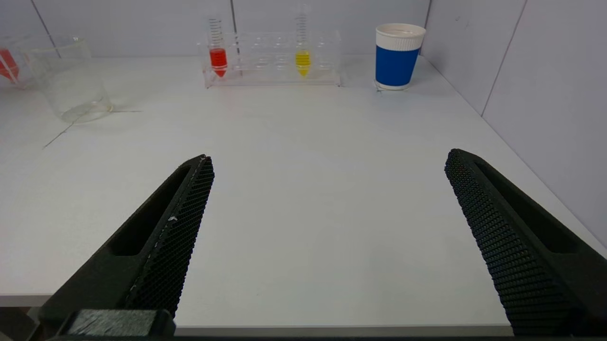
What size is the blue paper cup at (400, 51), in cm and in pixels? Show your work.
Physical span ≈ 11.1 cm
Edge pixels: (399, 89), (401, 23)
Span in pixels = √((401 − 399)² + (89 − 23)²) = 66 px
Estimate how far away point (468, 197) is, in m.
0.108
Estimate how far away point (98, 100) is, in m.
0.445
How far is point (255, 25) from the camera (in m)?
0.640
